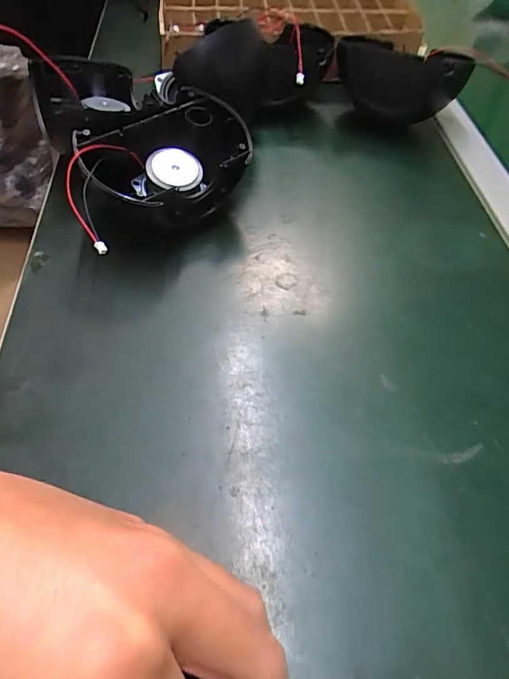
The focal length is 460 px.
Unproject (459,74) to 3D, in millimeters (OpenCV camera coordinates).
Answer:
(193, -249, 429)

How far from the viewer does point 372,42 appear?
48.0 cm

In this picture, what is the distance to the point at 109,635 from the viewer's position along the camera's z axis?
104 millimetres

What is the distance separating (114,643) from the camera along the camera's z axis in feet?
0.337

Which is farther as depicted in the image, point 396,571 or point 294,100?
point 294,100

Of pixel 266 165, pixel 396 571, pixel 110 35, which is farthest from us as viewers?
pixel 110 35

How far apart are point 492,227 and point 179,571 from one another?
398 millimetres

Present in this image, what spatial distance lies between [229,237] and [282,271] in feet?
0.187

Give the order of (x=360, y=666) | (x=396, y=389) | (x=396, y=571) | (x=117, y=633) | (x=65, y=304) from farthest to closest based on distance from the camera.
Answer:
(x=65, y=304) > (x=396, y=389) > (x=396, y=571) > (x=360, y=666) > (x=117, y=633)

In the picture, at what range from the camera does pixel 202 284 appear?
0.352 metres

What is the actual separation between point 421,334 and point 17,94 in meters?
1.135

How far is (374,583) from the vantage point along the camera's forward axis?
0.757 ft

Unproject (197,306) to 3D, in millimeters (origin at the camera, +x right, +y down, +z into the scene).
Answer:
(-42, -24, 338)

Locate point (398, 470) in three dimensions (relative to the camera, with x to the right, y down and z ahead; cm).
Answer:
(8.4, 7.7, 26.7)

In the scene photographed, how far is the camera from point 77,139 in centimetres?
32.4

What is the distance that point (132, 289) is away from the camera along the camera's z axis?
34.0 centimetres

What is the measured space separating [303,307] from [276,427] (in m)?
0.101

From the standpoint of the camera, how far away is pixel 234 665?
0.416ft

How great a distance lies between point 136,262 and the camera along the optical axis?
0.356 meters

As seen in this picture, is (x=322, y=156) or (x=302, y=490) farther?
(x=322, y=156)

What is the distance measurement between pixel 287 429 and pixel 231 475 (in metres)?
0.045

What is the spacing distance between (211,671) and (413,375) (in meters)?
0.231

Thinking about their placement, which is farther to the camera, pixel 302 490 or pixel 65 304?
pixel 65 304
